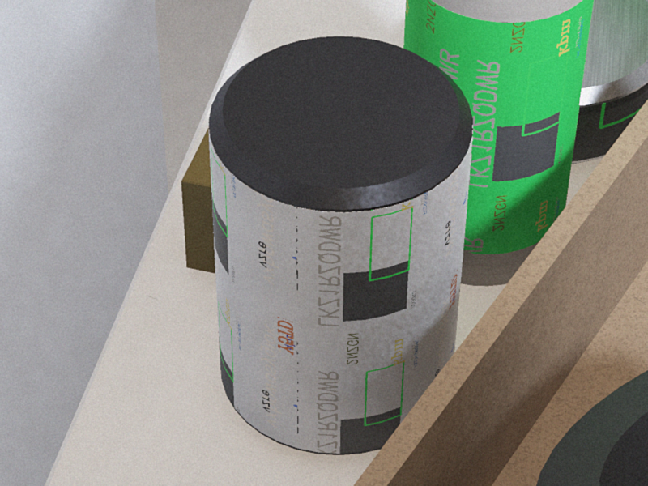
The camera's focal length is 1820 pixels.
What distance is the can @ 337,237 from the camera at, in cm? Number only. 49.1
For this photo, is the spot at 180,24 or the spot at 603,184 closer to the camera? spot at 603,184
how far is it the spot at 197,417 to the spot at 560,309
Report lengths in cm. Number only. 11.9
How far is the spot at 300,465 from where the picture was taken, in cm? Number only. 55.7
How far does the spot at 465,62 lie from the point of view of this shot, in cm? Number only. 55.0
